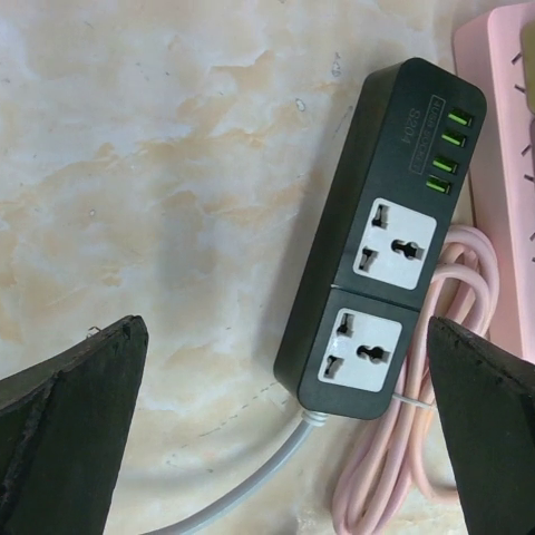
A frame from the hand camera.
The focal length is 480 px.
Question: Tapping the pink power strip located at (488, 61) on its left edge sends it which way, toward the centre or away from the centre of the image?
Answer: Away from the centre

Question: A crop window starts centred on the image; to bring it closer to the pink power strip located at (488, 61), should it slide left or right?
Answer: Right

